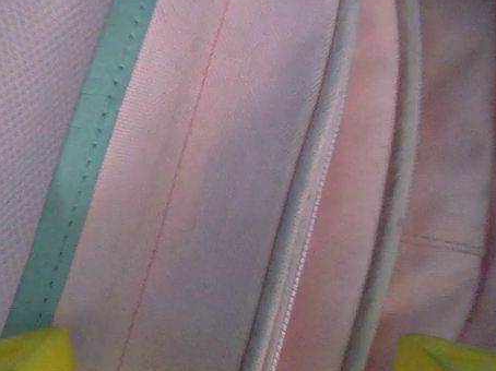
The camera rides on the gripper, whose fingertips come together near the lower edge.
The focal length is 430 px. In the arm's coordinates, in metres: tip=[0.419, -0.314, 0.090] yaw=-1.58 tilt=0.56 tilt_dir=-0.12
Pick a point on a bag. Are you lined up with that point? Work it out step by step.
Bag: at (307, 163)
Going straight down, the gripper lands at: (230, 349)
Gap right in the image ≈ 0.018 m
Gap up in the image ≈ 0.043 m
Image right, in the arm's axes = (cos(yaw), sin(yaw)) = (cos(-1.58), sin(-1.58)) = (-0.009, -1.000)
Image up, in the arm's axes = (-sin(yaw), cos(yaw)) = (1.000, -0.009)
Move = gap right * image right + gap up * image up = 0.018 * (-0.009, -1.000) + 0.043 * (1.000, -0.009) = (0.043, -0.018) m
Goal = tip + move = (0.419, -0.314) + (0.043, -0.018) = (0.462, -0.332) m
Length of the move = sqrt(0.043^2 + (-0.018)^2) = 0.047 m
Lined up (within 0.02 m)? 0.047 >= 0.02, so no
